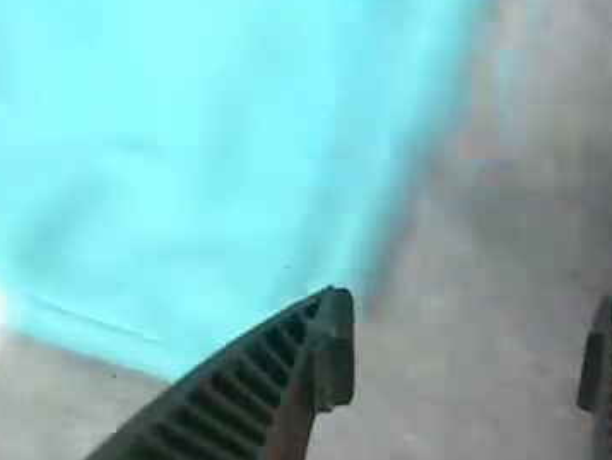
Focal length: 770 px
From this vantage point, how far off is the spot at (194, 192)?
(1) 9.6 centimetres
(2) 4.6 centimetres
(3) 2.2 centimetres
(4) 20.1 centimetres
(4)
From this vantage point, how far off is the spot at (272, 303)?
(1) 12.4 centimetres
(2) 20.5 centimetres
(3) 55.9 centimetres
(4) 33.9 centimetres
(2)
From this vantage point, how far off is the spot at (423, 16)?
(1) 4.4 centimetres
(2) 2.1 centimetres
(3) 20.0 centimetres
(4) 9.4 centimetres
(3)
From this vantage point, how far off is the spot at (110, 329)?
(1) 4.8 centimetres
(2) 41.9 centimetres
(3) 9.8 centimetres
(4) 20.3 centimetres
(4)
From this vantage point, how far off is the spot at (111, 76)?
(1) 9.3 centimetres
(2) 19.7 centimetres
(2)
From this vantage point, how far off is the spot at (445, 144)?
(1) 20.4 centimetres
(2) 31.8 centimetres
(1)
